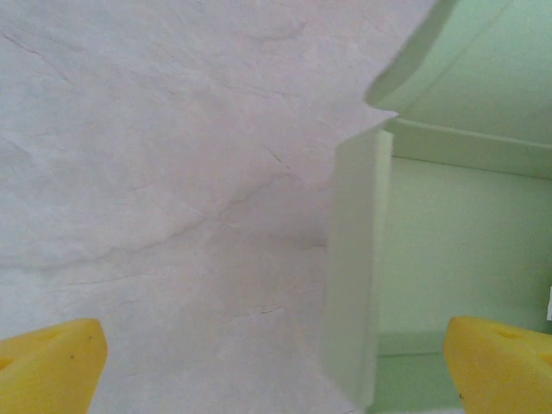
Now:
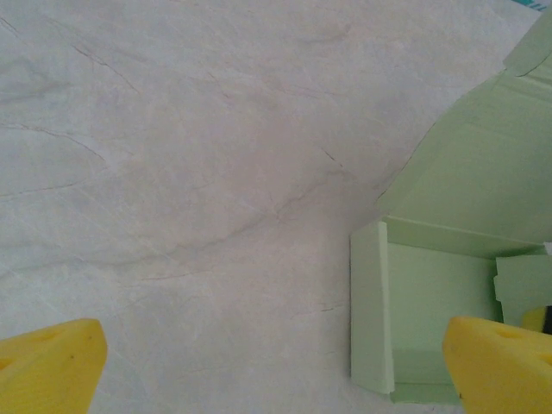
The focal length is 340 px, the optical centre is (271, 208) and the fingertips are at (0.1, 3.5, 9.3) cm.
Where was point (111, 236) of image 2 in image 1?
[38, 239]
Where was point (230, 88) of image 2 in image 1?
[175, 84]
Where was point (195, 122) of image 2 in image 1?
[135, 118]
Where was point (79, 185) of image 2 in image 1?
[3, 183]
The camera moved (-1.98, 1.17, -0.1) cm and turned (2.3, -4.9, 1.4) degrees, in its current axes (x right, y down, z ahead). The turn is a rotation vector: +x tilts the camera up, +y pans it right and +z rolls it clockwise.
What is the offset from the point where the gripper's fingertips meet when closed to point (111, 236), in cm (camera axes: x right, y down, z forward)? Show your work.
Same point in image 1: (38, 239)
Lens distortion: small
With the camera's turn undone = (38, 239) rotated by (-2.3, 4.9, -1.4) degrees = (78, 256)
Shift in x = 78 - 111 = -33 px
Pixels from centre = 78 - 271 = -193 px
Depth = (focal length · move right - pixels from centre · move ahead) / shift = (340 · (-1.98) - (-193) · (-0.1)) / (-33) = (-673.2 - 19.3) / (-33) = -692.5 / (-33) = 21.0 cm
Right of the camera = (x - centre x) · depth / focal length = (111 - 271) · 21.0 / 340 = -9.9 cm
Down from the camera = (y - centre y) · depth / focal length = (236 - 208) · 21.0 / 340 = 1.7 cm
From the fingertips = (right, down, depth) - fingertips = (-9.9, 1.7, 21.0) - (0.1, 3.5, 9.3) = (-10.0, -1.8, 11.7) cm
Is that point where the fingertips would close? no
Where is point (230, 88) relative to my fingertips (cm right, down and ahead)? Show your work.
Same point in image 1: (175, 84)
Lens distortion: small
With the camera's turn undone = (175, 84) rotated by (-2.3, 4.9, -1.4) degrees = (204, 104)
Shift in x = 204 - 230 = -26 px
Pixels from centre = 204 - 271 = -67 px
Depth = (focal length · move right - pixels from centre · move ahead) / shift = (340 · (-1.98) - (-67) · (-0.1)) / (-26) = (-673.2 - 6.7) / (-26) = -679.9 / (-26) = 26.1 cm
Right of the camera = (x - centre x) · depth / focal length = (230 - 271) · 26.1 / 340 = -3.1 cm
Down from the camera = (y - centre y) · depth / focal length = (88 - 208) · 26.1 / 340 = -9.2 cm
From the fingertips = (right, down, depth) - fingertips = (-3.1, -9.2, 26.1) - (0.1, 3.5, 9.3) = (-3.2, -12.7, 16.8) cm
Is that point where the fingertips would close? no
